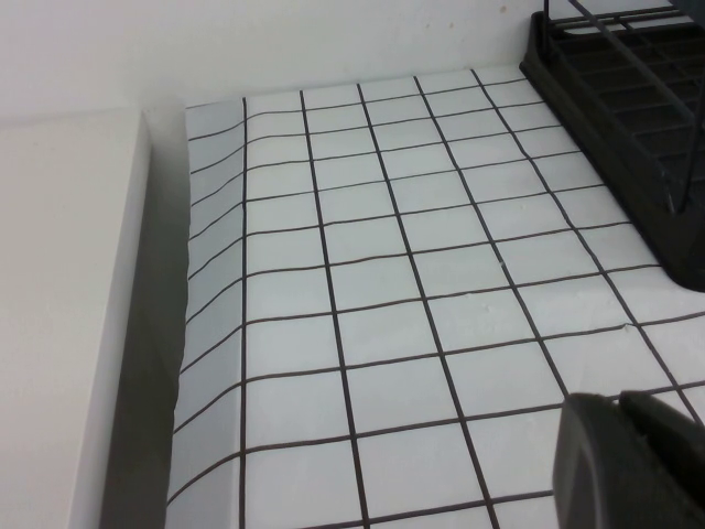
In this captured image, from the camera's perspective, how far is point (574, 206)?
439 millimetres

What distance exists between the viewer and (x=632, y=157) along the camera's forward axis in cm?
42.5

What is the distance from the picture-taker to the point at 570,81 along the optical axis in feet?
1.697

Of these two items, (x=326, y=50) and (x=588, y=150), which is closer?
(x=588, y=150)

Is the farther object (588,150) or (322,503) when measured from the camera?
(588,150)

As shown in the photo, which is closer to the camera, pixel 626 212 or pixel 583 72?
pixel 626 212

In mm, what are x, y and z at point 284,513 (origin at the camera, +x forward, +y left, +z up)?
(293, 31, -105)

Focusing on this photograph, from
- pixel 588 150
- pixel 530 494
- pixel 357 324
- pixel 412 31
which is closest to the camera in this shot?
pixel 530 494

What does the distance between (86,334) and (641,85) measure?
0.446 metres

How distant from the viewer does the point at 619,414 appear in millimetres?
103

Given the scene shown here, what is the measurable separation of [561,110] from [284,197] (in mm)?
224

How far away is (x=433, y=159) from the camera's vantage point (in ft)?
1.636

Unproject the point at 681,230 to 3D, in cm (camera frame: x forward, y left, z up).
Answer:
(37.4, -18.0, 2.2)

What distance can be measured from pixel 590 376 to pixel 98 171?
394 millimetres

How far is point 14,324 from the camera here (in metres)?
0.399

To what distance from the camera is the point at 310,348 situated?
36.3 centimetres

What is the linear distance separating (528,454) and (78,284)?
28.7cm

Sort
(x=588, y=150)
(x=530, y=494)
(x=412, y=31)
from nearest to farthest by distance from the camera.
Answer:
1. (x=530, y=494)
2. (x=588, y=150)
3. (x=412, y=31)

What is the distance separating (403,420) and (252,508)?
81 mm

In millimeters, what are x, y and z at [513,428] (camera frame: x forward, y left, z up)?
(318, -75, -74)

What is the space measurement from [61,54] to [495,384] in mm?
451

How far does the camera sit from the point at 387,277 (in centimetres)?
40.2

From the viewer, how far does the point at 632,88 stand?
53.1 cm
